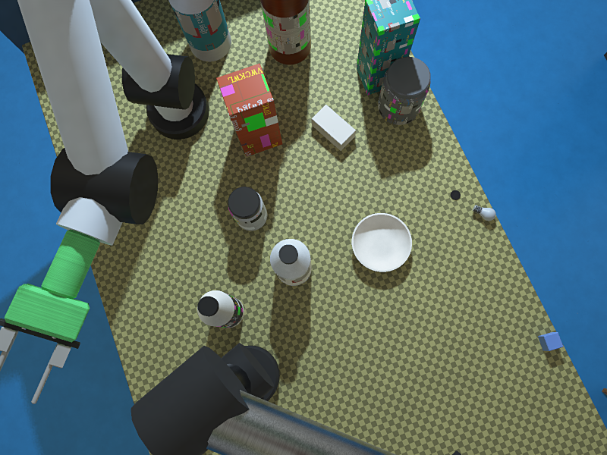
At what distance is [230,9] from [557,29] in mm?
1613

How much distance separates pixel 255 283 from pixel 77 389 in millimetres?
1251

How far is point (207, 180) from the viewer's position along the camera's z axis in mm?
982

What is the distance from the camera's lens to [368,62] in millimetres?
922

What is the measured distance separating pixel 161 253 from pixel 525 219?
146.6 cm

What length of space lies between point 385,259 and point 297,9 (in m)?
0.475

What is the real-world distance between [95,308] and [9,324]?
139.1cm

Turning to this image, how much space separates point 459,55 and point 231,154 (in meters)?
1.440

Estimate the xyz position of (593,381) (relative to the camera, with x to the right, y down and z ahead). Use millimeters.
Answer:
(1028, 544, 1762)

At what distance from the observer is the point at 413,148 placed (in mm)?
981

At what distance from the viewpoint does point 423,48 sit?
6.788 ft

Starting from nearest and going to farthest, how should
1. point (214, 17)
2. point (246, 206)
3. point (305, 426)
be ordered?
point (305, 426)
point (246, 206)
point (214, 17)

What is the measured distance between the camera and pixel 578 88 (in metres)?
2.006

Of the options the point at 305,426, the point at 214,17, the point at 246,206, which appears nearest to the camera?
the point at 305,426

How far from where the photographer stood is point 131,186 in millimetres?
597

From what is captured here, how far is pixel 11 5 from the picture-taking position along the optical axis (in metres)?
0.963

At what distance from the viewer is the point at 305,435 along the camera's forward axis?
1.577 feet

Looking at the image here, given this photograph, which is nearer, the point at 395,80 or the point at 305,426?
the point at 305,426

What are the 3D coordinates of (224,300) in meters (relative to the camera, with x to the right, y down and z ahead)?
(-0.126, 0.116, 0.788)

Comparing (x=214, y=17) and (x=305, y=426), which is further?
(x=214, y=17)

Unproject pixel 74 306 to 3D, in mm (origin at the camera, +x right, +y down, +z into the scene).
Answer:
(-274, 95, 595)

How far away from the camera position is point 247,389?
25.83 inches

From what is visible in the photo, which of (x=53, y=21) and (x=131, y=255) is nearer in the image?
(x=53, y=21)
